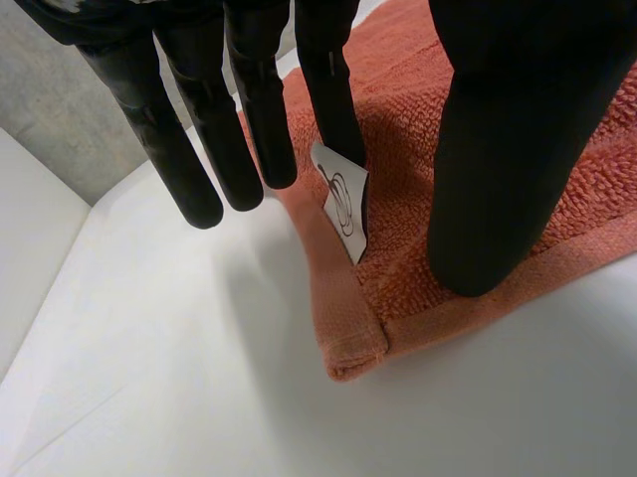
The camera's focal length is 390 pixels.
### Which is farther out, pixel 141,198 or pixel 104,90?
pixel 104,90

### quick q: pixel 72,281 farther from cam than pixel 269,361? True or false?
true

### How far does pixel 235,246 lie from the point of view of this shot? Round it.
approximately 21 centimeters

### What's the range from the camera to pixel 157,460? Round it.
approximately 13 centimeters

### Give an estimate of the distance between pixel 157,460 and pixel 72,281. Round it.
approximately 30 centimeters

### Distance between pixel 104,90 and pixel 23,80 please
Round it.
approximately 10 centimeters

### Distance between pixel 269,361 and pixel 235,246 please
Round it.
approximately 10 centimeters

